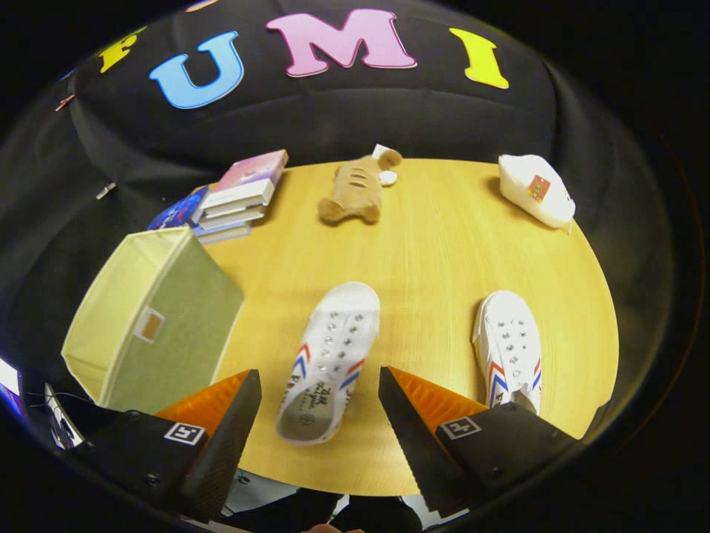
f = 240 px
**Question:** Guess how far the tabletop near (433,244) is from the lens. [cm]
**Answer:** About 40.3 centimetres from the camera.

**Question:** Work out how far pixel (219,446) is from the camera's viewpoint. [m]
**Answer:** It's 0.052 metres away.

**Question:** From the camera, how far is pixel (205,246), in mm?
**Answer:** It's 498 millimetres away.

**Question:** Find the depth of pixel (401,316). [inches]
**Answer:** I'd say 12.7 inches.

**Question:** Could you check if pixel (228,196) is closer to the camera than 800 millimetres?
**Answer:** Yes

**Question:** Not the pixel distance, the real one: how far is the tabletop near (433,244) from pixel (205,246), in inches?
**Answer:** It comes to 19.5 inches.

